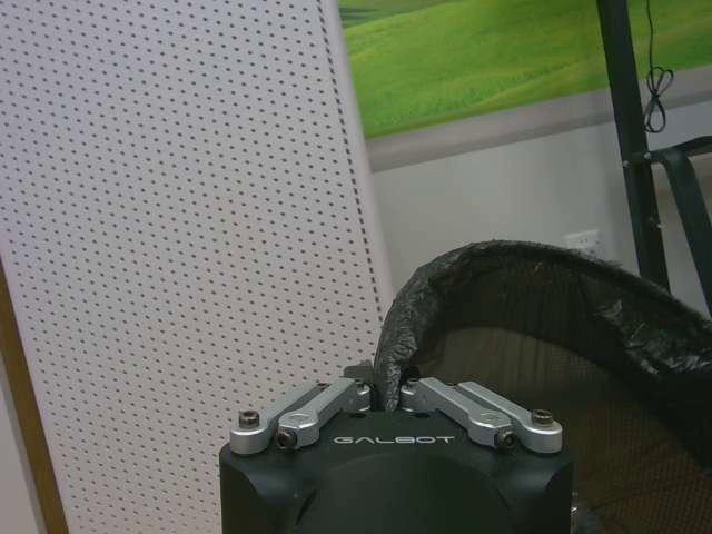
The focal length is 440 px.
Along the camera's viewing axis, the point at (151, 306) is 61.5 cm out.
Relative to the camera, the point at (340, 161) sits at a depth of 59.4 cm.
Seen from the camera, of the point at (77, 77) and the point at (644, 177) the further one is the point at (644, 177).
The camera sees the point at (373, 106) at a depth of 109.6 cm.
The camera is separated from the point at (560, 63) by 106.6 cm.
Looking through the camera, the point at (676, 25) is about 104.8 cm away.
